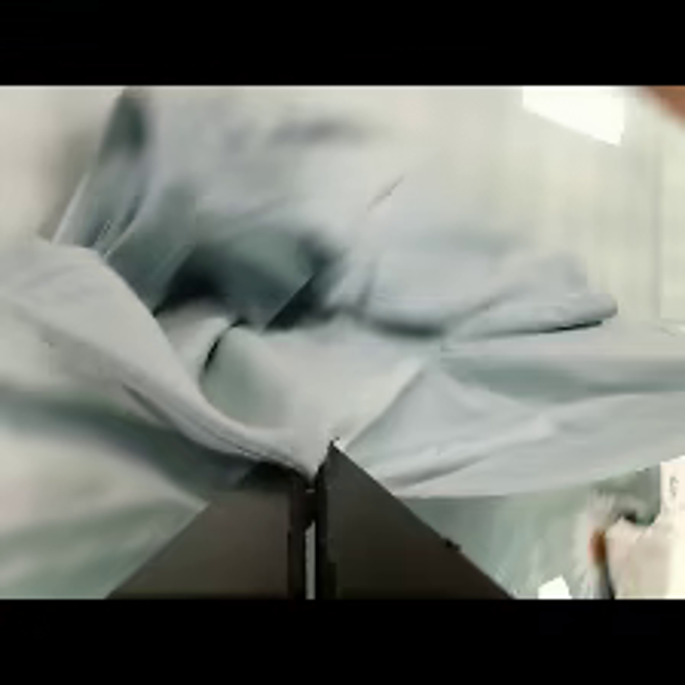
Input: Along the viewing direction, how far away is point (607, 169)?
Output: 81.2cm.
Input: Give the depth of point (19, 496) relative to the camera.
Output: 36.7cm.
Input: How much distance separates the camera from point (594, 561)?
Output: 74.9cm.
Input: which is nearer, point (68, 564) or point (622, 142)
Output: Point (68, 564).
